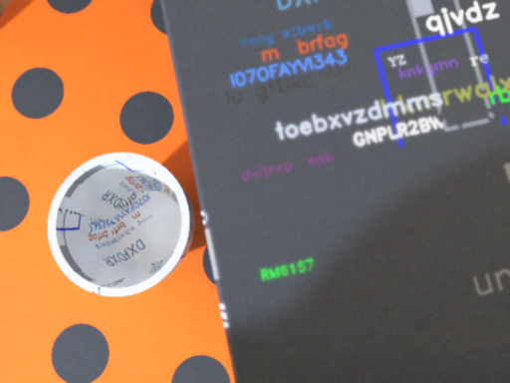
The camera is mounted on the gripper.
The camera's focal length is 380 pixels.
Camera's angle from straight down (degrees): 8
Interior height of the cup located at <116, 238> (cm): 3
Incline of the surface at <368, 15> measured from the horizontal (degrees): 0
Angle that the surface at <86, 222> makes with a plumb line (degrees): 12
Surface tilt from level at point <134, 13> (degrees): 0
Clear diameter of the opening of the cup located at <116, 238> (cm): 4
